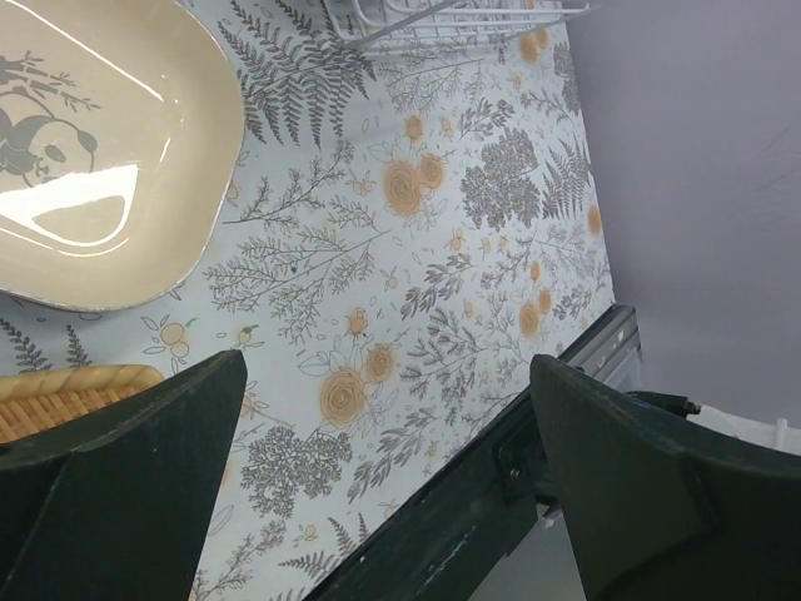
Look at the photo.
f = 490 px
- If the cream rounded-square dish at 123,115 slid sideways at a constant speed, which way, left or right, would get it out of the photo later?
- right
- If air were blown at the cream rounded-square dish at 123,115 from the outside inward toward the photo's middle, which way would the cream rounded-square dish at 123,115 be pushed, left or right?
- right
